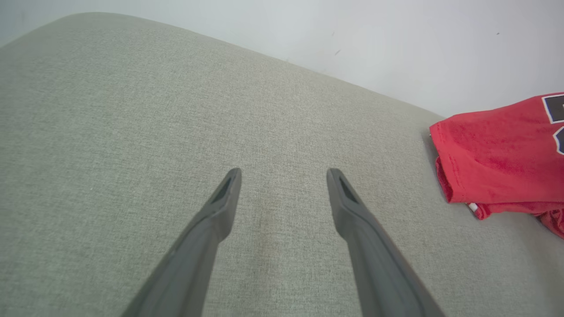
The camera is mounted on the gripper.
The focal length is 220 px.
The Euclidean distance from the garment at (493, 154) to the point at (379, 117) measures 15.5 cm.
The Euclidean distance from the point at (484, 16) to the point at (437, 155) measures 45.8 cm.
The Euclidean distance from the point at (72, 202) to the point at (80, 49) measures 20.9 cm.
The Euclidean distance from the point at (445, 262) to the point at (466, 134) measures 19.9 cm.
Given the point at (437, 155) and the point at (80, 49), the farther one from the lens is the point at (437, 155).
